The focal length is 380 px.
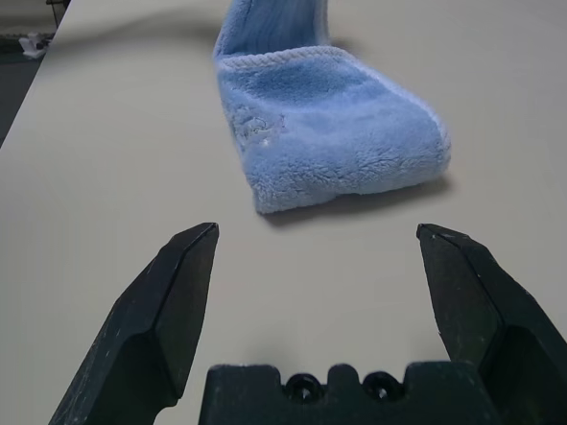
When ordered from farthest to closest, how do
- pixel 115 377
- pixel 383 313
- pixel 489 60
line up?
pixel 489 60 > pixel 383 313 > pixel 115 377

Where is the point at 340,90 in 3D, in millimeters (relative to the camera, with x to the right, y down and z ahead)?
(38, -81, 253)

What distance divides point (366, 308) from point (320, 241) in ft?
0.141

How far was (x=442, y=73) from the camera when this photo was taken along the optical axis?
1.160 ft

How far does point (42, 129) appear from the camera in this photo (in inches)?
10.46

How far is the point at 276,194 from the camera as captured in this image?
7.52 inches

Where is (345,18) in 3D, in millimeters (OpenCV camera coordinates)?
(76, -236, 457)

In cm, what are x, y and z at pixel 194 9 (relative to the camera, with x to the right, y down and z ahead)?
(-11.2, -25.5, 46.7)

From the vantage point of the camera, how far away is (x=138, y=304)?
0.081 metres

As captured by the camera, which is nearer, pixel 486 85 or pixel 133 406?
pixel 133 406

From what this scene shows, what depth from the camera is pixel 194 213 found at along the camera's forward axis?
0.209 m

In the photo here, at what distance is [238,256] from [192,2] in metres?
0.432

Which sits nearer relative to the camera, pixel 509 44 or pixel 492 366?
pixel 492 366

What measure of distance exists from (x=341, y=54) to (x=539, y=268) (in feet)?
0.573

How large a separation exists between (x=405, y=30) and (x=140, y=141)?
34.0 centimetres

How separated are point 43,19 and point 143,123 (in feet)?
8.644

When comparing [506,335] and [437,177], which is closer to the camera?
[506,335]

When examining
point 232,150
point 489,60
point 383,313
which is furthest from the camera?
point 489,60

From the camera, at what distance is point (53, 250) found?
0.188 metres

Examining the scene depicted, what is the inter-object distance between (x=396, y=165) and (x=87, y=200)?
0.568 ft

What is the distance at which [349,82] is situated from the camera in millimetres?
253

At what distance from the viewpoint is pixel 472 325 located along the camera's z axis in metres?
0.088

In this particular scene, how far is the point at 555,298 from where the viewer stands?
0.177 meters
